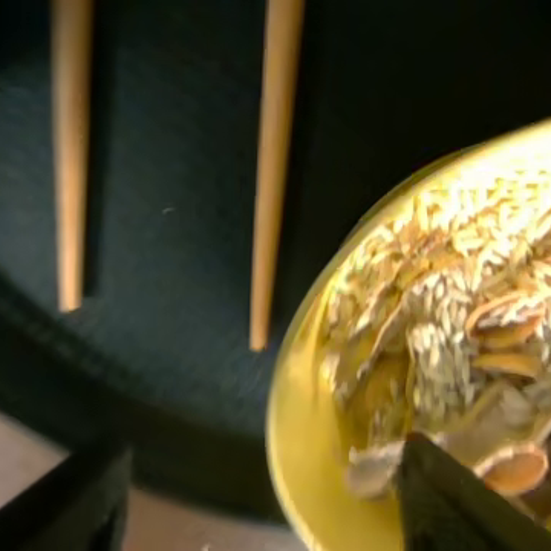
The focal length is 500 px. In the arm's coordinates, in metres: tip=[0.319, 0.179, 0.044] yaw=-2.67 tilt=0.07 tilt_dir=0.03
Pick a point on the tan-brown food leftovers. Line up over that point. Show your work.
Tan-brown food leftovers: pixel (527, 306)
Where the gripper would land: (272, 330)
Gap right in the image ≈ 0.058 m
Gap up in the image ≈ 0.020 m
Image right, in the arm's axes = (cos(yaw), sin(yaw)) = (cos(-2.67), sin(-2.67)) = (-0.891, -0.454)
Image up, in the arm's axes = (-sin(yaw), cos(yaw)) = (0.454, -0.891)
Move = gap right × image right + gap up × image up = 0.058 × (-0.891, -0.454) + 0.020 × (0.454, -0.891) = (-0.043, -0.044) m
Goal = tip + move = (0.319, 0.179) + (-0.043, -0.044) = (0.276, 0.135) m
Distance to move = √((-0.043)² + (-0.044)²) = 0.062 m
Lined up to begin with (within 0.02 m)? 0.062 ≥ 0.02, so no
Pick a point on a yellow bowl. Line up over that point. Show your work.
Yellow bowl: pixel (309, 414)
Where the gripper would land: (272, 330)
Gap right in the image ≈ 0.010 m
Gap up in the image ≈ -0.005 m
Image right, in the arm's axes = (cos(yaw), sin(yaw)) = (cos(-2.67), sin(-2.67)) = (-0.891, -0.454)
Image up, in the arm's axes = (-sin(yaw), cos(yaw)) = (0.454, -0.891)
Move = gap right × image right + gap up × image up = 0.010 × (-0.891, -0.454) + (-0.005) × (0.454, -0.891) = (-0.011, 0.000) m
Goal = tip + move = (0.319, 0.179) + (-0.011, 0.000) = (0.308, 0.179) m
Distance to move = √((-0.011)² + 0.000²) = 0.011 m
Lined up to begin with (within 0.02 m)? 0.011 < 0.02, so yes
